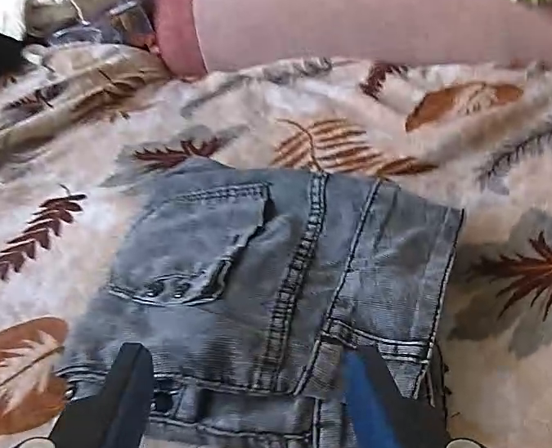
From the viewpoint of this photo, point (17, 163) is 0.591m away.
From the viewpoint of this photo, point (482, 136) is 0.475m away.
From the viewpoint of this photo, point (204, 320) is 0.296m away.
